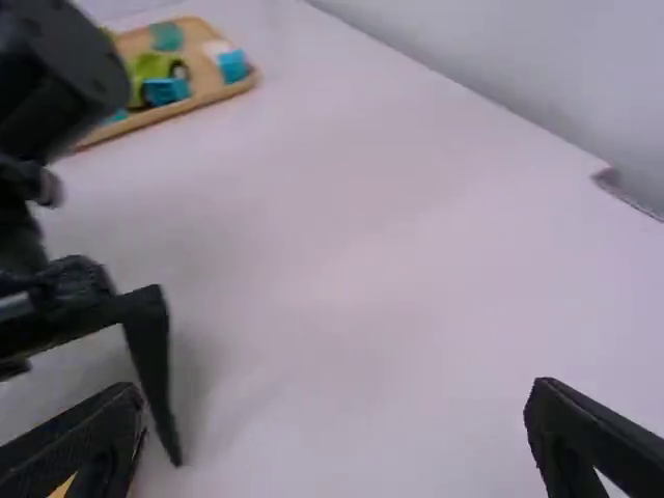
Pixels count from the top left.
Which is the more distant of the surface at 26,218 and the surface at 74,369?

The surface at 74,369

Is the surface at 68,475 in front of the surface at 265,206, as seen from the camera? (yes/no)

Yes

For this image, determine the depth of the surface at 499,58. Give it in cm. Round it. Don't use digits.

Forty-one centimetres

